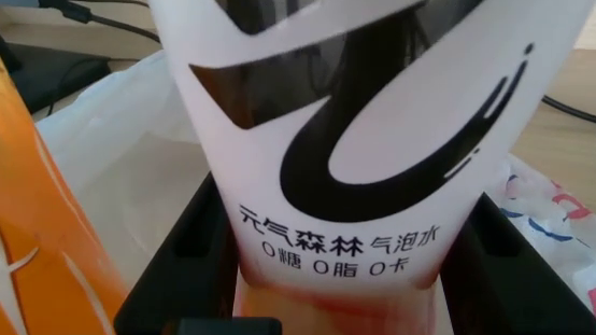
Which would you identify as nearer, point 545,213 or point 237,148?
point 237,148

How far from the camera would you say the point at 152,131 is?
20.6cm

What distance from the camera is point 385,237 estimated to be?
0.228 feet

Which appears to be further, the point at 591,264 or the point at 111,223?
the point at 111,223

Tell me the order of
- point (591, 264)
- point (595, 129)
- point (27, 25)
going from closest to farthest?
point (591, 264)
point (595, 129)
point (27, 25)

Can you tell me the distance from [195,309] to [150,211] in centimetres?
14.4

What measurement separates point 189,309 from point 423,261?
0.050 metres

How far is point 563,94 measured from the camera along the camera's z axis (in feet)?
0.908

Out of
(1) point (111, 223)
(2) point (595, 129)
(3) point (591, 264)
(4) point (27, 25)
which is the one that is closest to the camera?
(3) point (591, 264)

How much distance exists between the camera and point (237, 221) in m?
0.081

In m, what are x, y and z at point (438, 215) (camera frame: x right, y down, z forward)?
(0.027, 0.009, 0.069)

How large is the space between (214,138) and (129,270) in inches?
5.78

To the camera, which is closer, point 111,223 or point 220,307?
point 220,307

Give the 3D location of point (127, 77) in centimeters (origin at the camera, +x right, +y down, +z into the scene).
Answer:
(-9.4, -5.0, 19.8)

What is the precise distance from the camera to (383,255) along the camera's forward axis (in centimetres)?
7.3

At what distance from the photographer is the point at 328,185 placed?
6.1 cm

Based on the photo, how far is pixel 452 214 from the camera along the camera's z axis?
7.1 centimetres

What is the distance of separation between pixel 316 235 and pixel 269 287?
27 mm

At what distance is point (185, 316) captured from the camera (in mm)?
68

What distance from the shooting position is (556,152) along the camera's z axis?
0.223 meters

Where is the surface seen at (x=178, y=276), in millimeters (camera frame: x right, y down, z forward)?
(-25, 23, 76)

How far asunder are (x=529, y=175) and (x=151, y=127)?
0.198m
